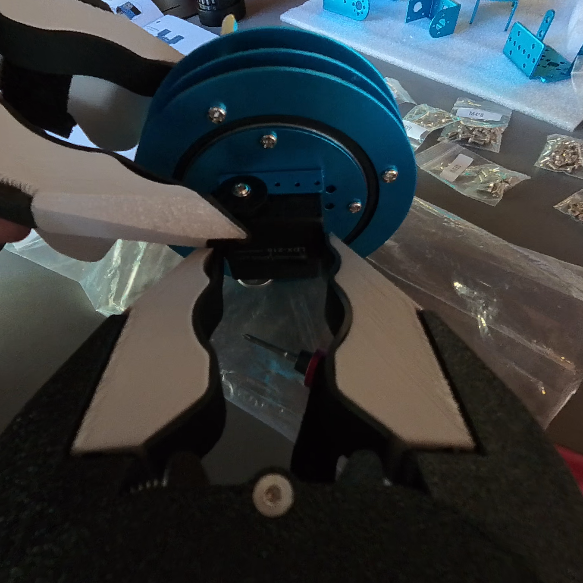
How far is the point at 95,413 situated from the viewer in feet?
0.221

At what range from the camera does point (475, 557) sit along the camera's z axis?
48 mm

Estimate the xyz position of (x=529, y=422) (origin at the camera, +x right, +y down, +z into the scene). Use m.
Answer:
(0.044, 0.024, 0.069)

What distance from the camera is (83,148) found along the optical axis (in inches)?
3.87

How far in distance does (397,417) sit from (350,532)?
0.96 inches

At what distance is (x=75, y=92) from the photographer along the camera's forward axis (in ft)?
0.437

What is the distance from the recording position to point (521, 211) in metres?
0.214

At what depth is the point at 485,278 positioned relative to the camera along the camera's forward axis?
0.637 ft

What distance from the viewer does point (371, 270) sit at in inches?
4.32

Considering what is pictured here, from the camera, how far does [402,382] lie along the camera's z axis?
0.076m

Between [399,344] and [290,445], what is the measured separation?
0.326 feet

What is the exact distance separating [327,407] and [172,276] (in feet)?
0.198

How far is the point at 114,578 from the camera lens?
0.146 ft

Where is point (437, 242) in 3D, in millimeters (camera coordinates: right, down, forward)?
(85, -30, 208)

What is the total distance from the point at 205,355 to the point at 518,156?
10.14 inches

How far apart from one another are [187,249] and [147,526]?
0.420 feet

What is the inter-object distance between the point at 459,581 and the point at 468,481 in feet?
0.054

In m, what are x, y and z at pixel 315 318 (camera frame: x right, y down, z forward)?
(0.012, 0.014, 0.191)
